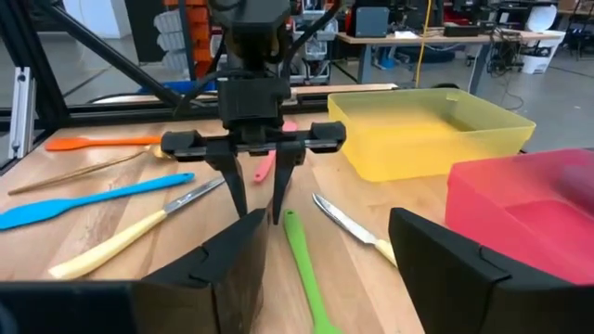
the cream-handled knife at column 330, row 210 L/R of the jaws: Right.
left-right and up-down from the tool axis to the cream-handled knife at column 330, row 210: Right by 2.5 cm, down by 10.9 cm.
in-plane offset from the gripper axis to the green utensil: Left by 1.7 cm, down by 11.2 cm.
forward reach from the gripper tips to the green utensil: 17.6 cm.
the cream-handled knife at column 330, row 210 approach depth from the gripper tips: 20.7 cm.
